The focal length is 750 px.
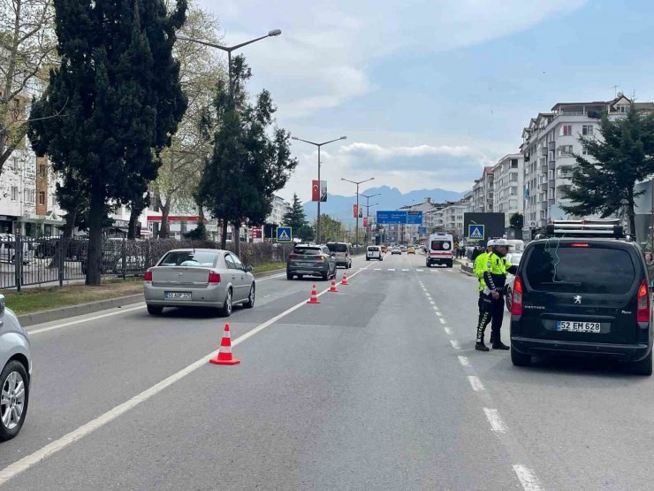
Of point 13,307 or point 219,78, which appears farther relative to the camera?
point 219,78

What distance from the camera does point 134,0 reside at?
22.1m

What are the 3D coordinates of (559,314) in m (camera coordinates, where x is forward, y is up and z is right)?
(9.45, -0.87, 2.95)

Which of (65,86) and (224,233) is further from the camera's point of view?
(224,233)

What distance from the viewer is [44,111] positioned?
867 inches

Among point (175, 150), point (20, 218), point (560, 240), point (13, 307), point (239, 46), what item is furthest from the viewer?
point (20, 218)

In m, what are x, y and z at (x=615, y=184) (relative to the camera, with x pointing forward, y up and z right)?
(41.19, 3.37, 15.94)

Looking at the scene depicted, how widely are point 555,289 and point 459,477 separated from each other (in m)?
4.92

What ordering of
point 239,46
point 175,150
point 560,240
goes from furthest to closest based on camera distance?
1. point 175,150
2. point 239,46
3. point 560,240

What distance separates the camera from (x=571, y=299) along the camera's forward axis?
371 inches

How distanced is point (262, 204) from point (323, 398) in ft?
93.7

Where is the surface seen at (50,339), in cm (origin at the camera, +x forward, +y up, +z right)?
(1210, -152, -448)

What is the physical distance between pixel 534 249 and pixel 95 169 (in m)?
15.2

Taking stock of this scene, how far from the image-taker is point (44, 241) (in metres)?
20.6

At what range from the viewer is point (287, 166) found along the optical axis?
3738 centimetres

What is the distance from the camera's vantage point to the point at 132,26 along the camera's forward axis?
21.9 m

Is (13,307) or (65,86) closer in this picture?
(13,307)

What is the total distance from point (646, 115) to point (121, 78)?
103 feet

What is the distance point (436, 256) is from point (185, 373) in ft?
168

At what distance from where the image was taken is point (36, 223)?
230ft

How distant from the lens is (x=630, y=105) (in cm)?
4169

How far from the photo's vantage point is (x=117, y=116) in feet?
70.8

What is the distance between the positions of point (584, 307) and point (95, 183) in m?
16.6
